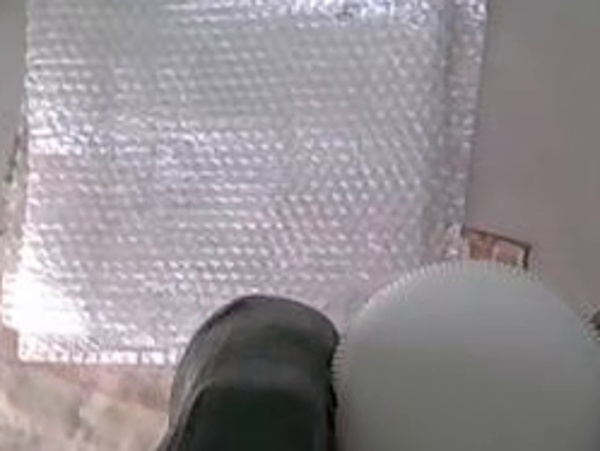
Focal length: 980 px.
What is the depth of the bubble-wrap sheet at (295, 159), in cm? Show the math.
True size ≈ 32.1 cm
Opposite edges: (25, 159), (468, 159)
Apparent size = 468 - 25 = 443 px
Depth = focal length * true size / apparent size = 980 * 32.1 / 443 = 71.0 cm
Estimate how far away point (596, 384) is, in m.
0.087
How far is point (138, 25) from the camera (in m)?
0.684
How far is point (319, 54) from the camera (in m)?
0.663
